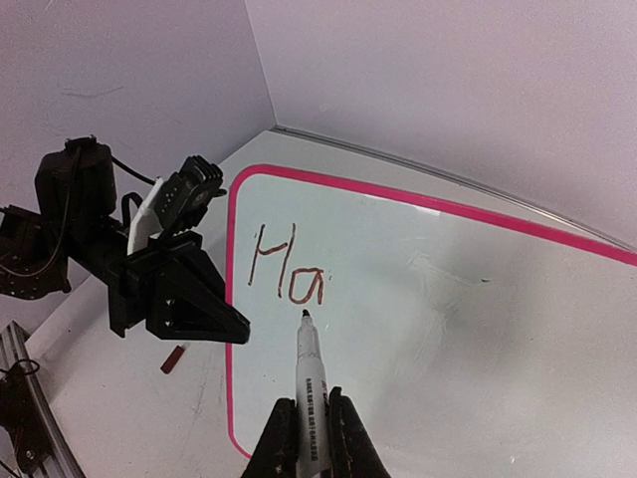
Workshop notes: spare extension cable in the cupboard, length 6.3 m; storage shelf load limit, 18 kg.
How far does the white marker at column 311, row 388 lie from the point of view of this shot in centimeters? Just the number. 9.4
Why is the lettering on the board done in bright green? The lettering isn't green; it's a reddish brown.
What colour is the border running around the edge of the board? The border is pink.
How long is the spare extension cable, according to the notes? The spare extension cable is 6.3 m long.
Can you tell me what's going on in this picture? A gripper holds a pen-like marker over a white board with the letters "Ha" written on it, while a black robot arm reaches in from the left.
